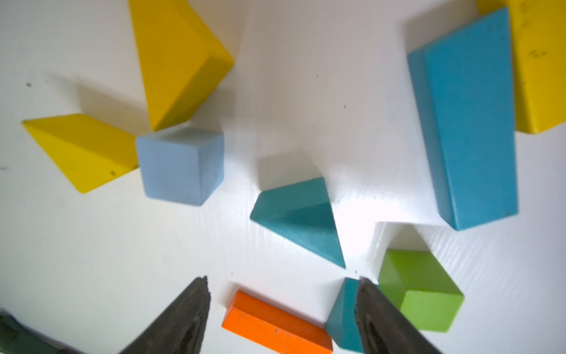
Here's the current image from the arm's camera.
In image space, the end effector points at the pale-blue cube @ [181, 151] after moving up.
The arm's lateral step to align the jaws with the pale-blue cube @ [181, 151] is 4.5 cm to the left.
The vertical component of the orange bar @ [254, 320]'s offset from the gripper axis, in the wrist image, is 7.4 cm down.
